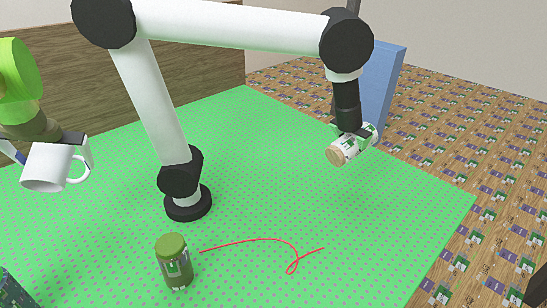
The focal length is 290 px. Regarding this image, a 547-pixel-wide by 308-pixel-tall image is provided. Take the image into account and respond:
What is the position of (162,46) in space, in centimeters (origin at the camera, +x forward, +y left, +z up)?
(110.1, 41.9, 40.5)

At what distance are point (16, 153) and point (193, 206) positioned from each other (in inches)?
14.67

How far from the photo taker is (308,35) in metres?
0.512

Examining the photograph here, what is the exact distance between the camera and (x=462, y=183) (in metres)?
2.335

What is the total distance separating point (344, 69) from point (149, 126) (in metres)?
0.406

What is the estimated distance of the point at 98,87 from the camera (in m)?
1.011

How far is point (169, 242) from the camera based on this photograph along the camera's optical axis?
22.19 inches

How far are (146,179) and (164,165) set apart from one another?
251 millimetres

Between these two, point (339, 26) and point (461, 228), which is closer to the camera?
point (339, 26)

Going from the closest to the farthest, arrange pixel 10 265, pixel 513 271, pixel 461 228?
pixel 10 265, pixel 513 271, pixel 461 228

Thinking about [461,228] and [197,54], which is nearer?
[197,54]

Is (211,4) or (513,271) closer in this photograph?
(211,4)

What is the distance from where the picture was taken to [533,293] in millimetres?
1508

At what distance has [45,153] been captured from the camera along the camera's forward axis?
542mm

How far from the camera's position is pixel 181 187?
27.40 inches

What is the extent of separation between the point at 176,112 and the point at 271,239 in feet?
2.479

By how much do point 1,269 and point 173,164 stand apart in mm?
336

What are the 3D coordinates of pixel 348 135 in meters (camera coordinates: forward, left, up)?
(0.686, -0.177, 0.044)

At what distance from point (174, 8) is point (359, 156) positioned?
29.03 inches

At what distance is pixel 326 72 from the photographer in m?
0.586

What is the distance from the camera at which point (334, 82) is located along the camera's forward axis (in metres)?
0.592

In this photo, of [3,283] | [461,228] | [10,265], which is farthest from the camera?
[461,228]

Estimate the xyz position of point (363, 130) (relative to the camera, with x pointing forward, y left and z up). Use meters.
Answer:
(0.649, -0.200, 0.052)
